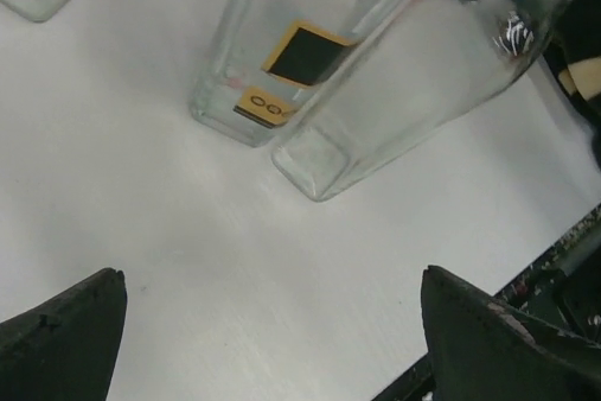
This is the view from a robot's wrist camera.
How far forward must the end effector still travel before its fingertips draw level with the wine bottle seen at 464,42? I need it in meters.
Approx. 0.098 meters.
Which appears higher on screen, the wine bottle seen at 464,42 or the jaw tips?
The wine bottle seen at 464,42.
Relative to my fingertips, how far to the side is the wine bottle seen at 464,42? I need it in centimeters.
7.5 centimeters to the right.
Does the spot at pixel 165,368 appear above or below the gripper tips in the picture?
Below.
